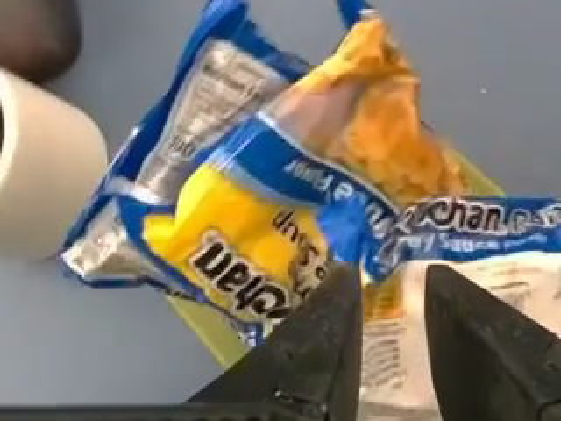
Prompt: Gripper needs to face the packet @ (237, 71). What's the shift across and up/down?
[A] 4 centimeters right, 3 centimeters up
[B] 4 centimeters left, 3 centimeters down
[C] 4 centimeters right, 3 centimeters down
[D] 4 centimeters left, 3 centimeters up
Response: [D] 4 centimeters left, 3 centimeters up

Prompt: What's the forward offset of the packet @ (237, 71) from the fingertips along the tool axis?
[A] 5 centimeters
[B] 33 centimeters
[C] 18 centimeters
[D] 9 centimeters
Response: [D] 9 centimeters

